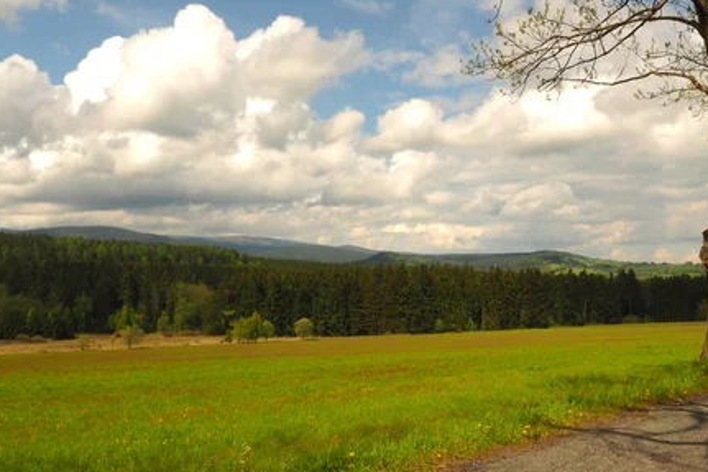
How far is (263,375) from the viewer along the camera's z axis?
111 ft

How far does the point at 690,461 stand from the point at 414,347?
5690cm

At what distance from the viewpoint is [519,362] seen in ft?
101

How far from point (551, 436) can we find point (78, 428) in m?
11.4

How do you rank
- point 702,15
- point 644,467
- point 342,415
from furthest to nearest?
point 702,15 > point 342,415 > point 644,467

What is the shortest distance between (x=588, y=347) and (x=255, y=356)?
31.2m

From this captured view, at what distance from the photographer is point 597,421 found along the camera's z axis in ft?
29.2

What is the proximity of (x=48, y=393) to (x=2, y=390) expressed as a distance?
3866mm

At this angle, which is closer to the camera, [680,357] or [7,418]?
[7,418]

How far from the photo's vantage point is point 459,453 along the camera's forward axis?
24.1ft

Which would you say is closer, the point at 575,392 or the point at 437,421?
the point at 437,421

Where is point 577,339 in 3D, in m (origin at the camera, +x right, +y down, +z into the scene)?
(25.06, 11.68, 67.50)

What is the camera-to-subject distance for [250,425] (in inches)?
428

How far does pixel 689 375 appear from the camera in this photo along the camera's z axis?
1206cm

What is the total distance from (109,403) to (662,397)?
1857 centimetres

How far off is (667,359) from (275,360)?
31.2 m

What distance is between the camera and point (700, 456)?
6781 millimetres

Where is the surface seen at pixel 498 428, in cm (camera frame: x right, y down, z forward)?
(202, 269, 834)

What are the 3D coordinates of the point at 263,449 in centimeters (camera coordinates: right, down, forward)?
(-122, 289, 807)

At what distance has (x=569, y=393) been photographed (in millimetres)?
10891

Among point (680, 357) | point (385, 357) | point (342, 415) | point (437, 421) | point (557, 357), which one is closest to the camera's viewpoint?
point (437, 421)

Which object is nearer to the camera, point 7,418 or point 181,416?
point 181,416

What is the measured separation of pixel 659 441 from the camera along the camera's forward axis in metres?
7.52
